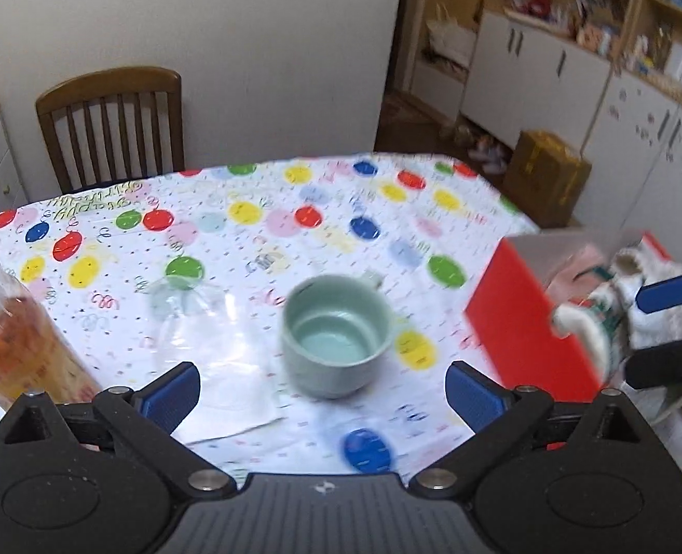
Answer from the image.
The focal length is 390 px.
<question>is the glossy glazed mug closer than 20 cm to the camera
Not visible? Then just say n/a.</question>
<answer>Nope.</answer>
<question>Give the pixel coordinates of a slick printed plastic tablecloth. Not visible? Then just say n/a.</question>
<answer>[275, 218]</answer>
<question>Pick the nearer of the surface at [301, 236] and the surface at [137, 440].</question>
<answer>That's the surface at [137, 440].</answer>
